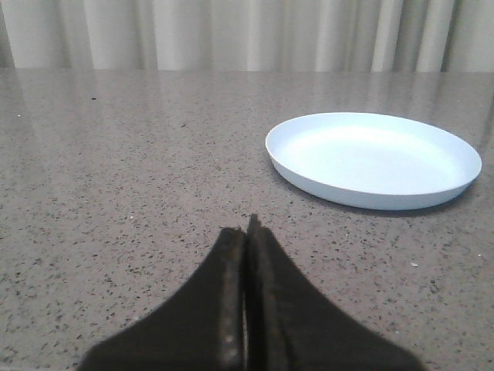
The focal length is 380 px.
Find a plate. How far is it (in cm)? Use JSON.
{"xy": [376, 161], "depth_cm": 35.9}
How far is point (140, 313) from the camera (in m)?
0.196
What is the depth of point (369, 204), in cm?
27.7
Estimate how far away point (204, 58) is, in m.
0.741
